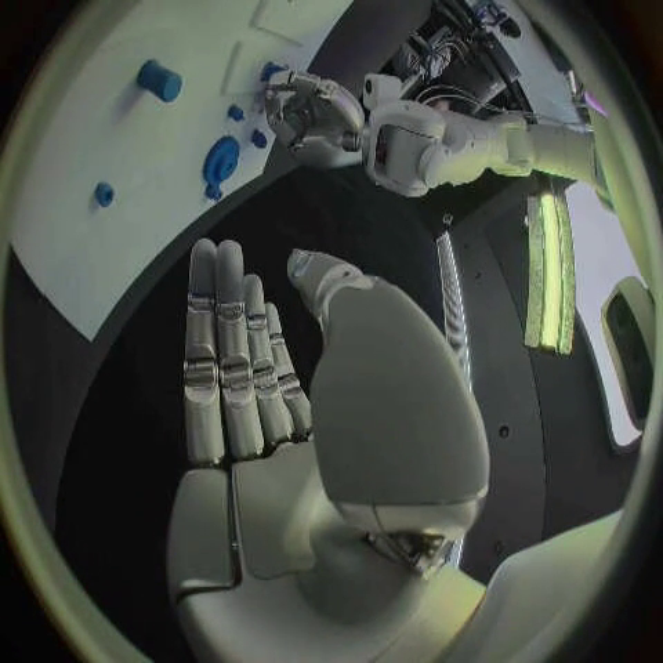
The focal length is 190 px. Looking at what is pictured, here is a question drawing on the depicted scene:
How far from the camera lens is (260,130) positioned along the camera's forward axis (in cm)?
22.2

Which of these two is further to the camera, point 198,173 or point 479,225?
point 479,225

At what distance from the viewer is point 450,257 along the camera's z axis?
7.151 ft

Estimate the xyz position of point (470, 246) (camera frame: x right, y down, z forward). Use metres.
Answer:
(1.913, -0.898, 1.928)

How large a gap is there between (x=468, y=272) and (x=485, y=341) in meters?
0.864

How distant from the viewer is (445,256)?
2.299 metres

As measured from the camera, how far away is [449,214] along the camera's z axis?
92.83 inches

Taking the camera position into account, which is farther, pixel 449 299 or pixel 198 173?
pixel 449 299

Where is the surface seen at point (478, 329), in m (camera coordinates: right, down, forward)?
(1.437, -0.011, 1.401)

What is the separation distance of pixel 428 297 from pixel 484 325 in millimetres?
604

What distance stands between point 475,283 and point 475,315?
37.9cm

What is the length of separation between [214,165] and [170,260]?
0.474ft

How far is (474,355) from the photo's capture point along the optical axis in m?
1.327

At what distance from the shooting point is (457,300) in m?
1.772

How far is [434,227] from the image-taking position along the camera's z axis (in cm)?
255.7

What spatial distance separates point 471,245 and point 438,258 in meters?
0.537

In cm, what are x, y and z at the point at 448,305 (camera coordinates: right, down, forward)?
(140.3, -23.1, 185.9)

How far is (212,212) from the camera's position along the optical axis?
269mm

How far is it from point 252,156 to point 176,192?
163 millimetres

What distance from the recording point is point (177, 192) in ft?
0.518
